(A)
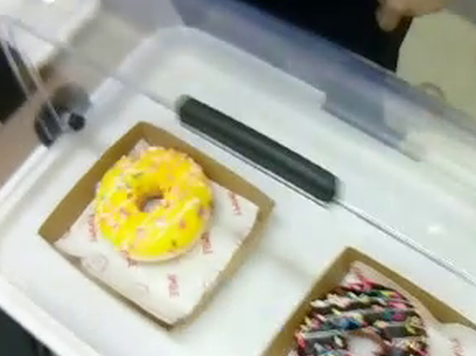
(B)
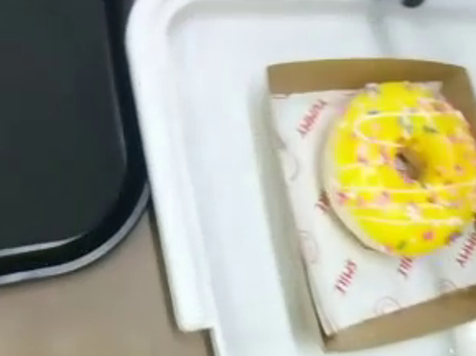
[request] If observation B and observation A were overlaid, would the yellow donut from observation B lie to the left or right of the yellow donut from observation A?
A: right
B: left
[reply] A
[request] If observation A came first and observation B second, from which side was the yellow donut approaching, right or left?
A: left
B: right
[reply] A
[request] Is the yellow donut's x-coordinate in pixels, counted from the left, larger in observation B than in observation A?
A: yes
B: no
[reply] A
